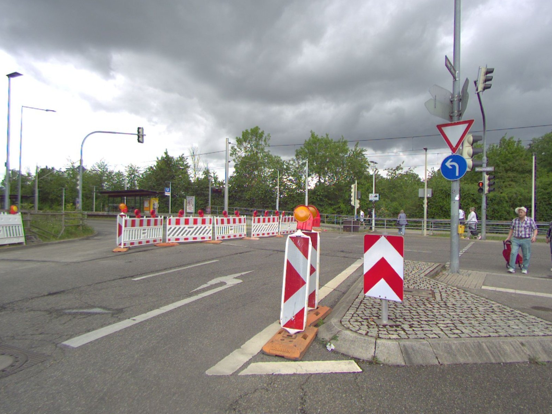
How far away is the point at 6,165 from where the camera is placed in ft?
40.7

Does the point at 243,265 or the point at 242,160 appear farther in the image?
the point at 242,160

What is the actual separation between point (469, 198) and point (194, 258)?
31.0m

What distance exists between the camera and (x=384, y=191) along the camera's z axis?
41.0 meters

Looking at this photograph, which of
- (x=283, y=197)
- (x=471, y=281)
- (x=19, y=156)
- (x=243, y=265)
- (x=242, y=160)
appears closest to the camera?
(x=471, y=281)

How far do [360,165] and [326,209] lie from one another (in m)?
7.71

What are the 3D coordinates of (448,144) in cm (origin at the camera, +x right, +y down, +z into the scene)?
(413, -144, 831)

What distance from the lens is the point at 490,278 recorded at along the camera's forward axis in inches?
288

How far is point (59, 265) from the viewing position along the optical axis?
25.1ft

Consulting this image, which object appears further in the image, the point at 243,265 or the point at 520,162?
the point at 520,162

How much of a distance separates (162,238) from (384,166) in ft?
117

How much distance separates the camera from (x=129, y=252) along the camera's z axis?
10.3 meters

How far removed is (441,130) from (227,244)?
26.3 feet

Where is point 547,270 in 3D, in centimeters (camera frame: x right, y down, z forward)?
(670, 150, 867)

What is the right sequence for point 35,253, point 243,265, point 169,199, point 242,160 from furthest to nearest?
point 169,199, point 242,160, point 35,253, point 243,265

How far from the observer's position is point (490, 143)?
171ft

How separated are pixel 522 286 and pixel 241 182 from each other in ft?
138

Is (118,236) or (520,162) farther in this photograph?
(520,162)

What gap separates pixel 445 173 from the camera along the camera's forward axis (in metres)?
8.35

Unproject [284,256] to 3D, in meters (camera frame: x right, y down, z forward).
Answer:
(0.10, 0.56, 4.01)

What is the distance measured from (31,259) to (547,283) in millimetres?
11601

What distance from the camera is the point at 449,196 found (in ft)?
108

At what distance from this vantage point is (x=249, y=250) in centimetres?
1133
